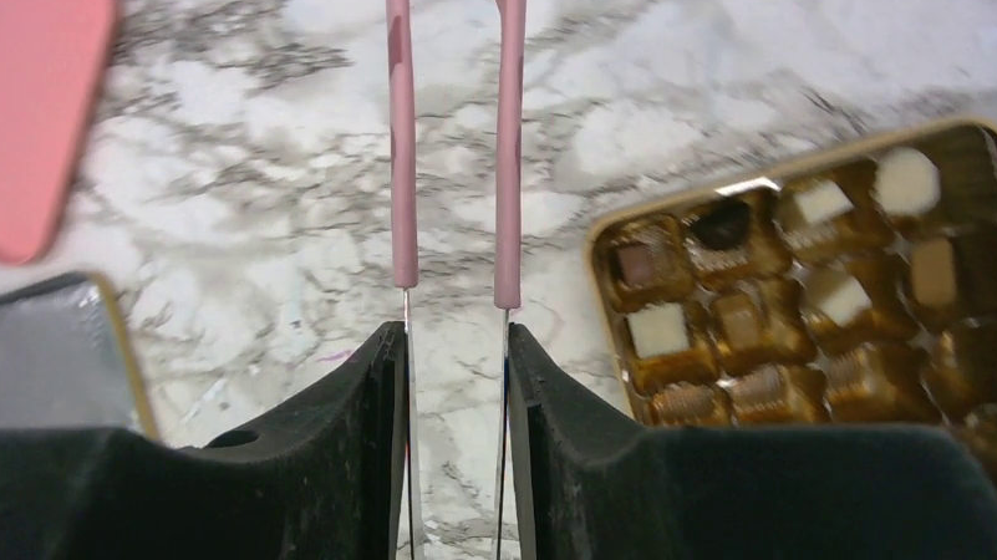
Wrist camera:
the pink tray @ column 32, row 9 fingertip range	41.0 cm
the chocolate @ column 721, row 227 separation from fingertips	17.5 cm
